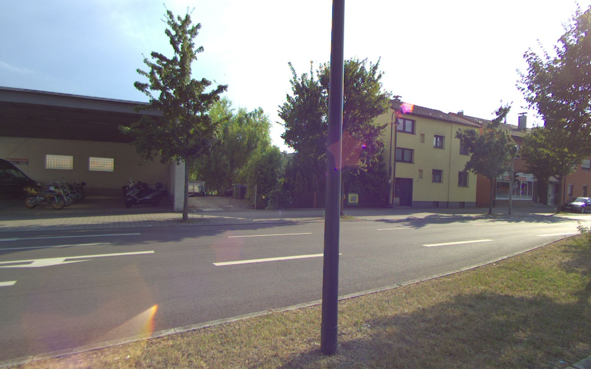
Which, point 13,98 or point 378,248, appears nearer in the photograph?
point 378,248

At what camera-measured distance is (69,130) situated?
2536 cm

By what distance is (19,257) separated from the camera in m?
6.68

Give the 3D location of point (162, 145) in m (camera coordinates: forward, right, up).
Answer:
(13.58, -5.25, 1.50)

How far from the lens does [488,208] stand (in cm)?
2699

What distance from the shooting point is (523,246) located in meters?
8.28

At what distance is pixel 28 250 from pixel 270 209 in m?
12.7

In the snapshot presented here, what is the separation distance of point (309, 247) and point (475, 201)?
3084 cm

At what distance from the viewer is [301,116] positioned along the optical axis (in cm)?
1655

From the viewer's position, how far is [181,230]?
1118 cm

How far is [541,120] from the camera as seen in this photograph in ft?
22.6

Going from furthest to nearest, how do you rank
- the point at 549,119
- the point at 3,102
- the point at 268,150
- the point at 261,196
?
the point at 268,150 > the point at 261,196 > the point at 3,102 > the point at 549,119

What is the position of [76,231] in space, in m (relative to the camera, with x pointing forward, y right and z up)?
(10.51, -6.69, -1.39)

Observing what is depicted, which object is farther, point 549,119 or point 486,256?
point 486,256

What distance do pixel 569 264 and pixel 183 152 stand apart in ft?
42.1

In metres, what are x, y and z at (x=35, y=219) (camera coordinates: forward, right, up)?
(12.64, -9.52, -1.25)

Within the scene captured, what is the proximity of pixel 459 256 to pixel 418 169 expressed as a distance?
20844 mm

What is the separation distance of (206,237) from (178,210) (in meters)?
7.91

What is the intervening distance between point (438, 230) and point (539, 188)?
33075 mm

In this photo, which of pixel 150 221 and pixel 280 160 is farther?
pixel 280 160

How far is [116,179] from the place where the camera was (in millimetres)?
33269

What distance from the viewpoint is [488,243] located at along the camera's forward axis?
941cm

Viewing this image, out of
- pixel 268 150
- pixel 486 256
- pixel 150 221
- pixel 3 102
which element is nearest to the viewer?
pixel 486 256
